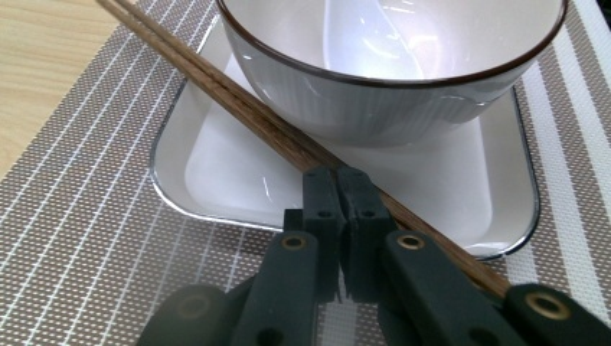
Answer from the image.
Next, the distance between the square plate near (218, 173) and the bowl near (375, 101). I need it in inches. Answer in JSON.
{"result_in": 3.3}
Next, the distance between point (394, 250) and point (22, 134). I need it in inches. Answer in JSON.
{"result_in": 7.2}
Next, the distance between point (564, 263) and point (336, 30). I need it in inches. Answer in JSON.
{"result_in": 5.2}
Next, the distance between point (309, 152) and point (92, 287). I need it in inches. Answer in JSON.
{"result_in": 3.8}
Which is nearer to us in this shot, the bowl near (375, 101) or the square plate near (218, 173)? Answer in JSON.
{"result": "bowl"}
Is it point (22, 134) or point (394, 250) that's farther from the camera? Answer in JSON.
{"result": "point (22, 134)"}
